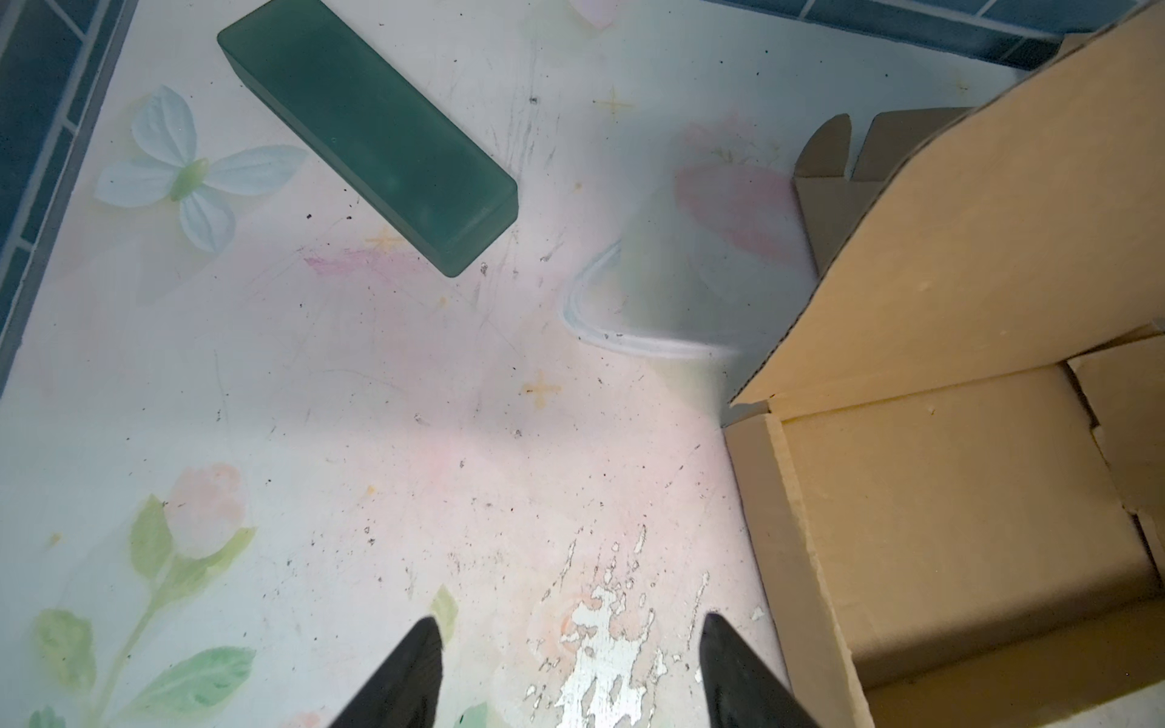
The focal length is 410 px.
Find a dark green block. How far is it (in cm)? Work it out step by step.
Location: (337, 94)
Edges: (330, 165), (408, 83)
Size in pixels = √((408 − 330)² + (165 − 83)²) = 113 px
True size ≈ 7.1 cm
Depth = focal length × true size ÷ size in pixels = 410 × 7.1 ÷ 113 = 25.8 cm
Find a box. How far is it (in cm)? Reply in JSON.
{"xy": [948, 468], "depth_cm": 28.2}
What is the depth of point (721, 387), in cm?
27.8
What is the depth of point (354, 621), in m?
0.222
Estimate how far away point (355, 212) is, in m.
0.270
